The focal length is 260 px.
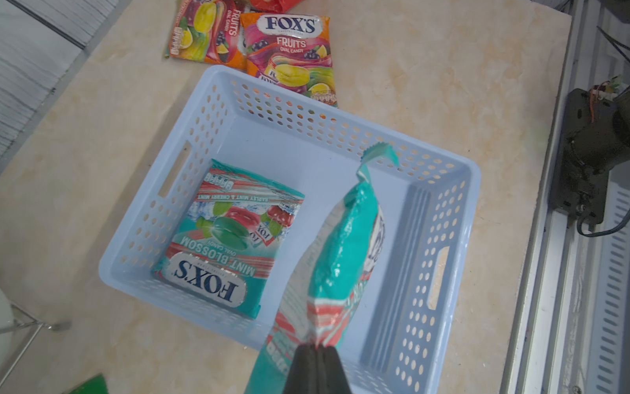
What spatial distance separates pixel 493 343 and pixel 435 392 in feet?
0.48

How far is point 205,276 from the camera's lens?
0.30 m

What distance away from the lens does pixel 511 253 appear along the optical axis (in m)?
0.36

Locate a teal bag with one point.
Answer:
(347, 246)

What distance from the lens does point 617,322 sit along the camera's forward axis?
34.7cm

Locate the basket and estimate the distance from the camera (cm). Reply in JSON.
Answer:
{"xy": [290, 116], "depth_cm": 34.1}

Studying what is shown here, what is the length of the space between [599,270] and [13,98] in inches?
31.83

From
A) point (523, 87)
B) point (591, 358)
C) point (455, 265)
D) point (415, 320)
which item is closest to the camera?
point (455, 265)

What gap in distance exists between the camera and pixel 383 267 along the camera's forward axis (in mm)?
341

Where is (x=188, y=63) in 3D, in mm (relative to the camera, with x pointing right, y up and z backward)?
(-193, 189, -401)

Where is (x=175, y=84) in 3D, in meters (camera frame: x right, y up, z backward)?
(-0.208, 0.157, -0.390)

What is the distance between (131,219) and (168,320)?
128 millimetres

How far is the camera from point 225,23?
0.40m

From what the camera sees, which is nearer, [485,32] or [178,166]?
[178,166]

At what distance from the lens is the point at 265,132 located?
378 mm

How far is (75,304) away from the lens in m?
0.30

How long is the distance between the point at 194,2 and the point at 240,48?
0.333ft

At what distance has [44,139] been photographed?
1.159 feet

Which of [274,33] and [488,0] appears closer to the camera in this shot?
[274,33]
